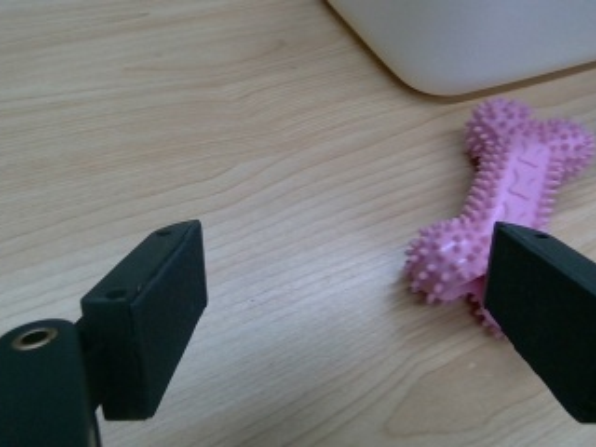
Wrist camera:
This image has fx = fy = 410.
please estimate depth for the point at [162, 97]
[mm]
The depth of the point at [162, 97] is 223 mm.
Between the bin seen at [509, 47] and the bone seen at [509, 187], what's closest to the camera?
Weighing the bin seen at [509, 47] against the bone seen at [509, 187] for camera distance, the nearer is the bone.
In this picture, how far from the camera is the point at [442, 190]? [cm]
The distance between the lens and the point at [442, 190] is 19.7 cm.
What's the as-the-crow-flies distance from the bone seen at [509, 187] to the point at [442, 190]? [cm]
The 3D distance between the bone seen at [509, 187] and the point at [442, 190] comes to 4.0 cm.
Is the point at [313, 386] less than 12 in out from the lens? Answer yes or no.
yes
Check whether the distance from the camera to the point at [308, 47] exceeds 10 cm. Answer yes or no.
yes
